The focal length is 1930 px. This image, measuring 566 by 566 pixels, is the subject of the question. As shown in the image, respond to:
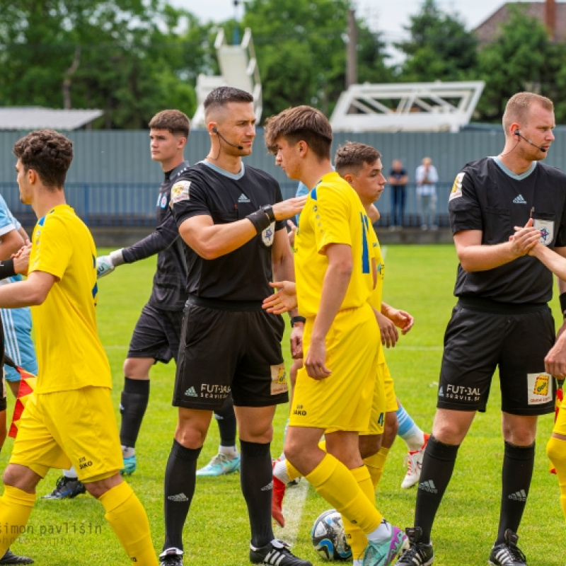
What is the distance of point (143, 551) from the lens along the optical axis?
8945mm

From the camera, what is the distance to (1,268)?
10062mm

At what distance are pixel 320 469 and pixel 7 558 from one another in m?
1.99

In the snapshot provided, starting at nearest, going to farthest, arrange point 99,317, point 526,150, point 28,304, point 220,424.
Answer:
point 28,304 → point 526,150 → point 220,424 → point 99,317

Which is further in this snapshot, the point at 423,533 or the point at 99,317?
the point at 99,317

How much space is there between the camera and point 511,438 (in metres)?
10.4

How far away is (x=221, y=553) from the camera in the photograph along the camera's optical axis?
10.5m

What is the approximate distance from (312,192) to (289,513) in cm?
342

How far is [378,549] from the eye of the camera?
938 cm

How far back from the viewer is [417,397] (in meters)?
18.3

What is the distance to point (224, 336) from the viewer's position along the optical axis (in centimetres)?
991

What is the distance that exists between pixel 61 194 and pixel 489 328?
94.8 inches

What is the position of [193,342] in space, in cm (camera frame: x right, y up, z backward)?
(-46, -31, -999)

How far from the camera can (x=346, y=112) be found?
72.7 m

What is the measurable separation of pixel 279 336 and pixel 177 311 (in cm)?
340

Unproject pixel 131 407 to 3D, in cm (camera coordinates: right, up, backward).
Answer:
(-109, -90, -1393)

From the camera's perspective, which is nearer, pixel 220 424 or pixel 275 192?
pixel 275 192

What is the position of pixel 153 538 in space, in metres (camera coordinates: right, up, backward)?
(-0.74, -1.45, -11.02)

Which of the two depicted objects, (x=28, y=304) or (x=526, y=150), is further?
(x=526, y=150)

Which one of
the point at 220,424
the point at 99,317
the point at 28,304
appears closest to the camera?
the point at 28,304

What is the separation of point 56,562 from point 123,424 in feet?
12.1

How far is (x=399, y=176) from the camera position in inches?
2251

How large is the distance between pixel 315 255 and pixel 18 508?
1.85 meters
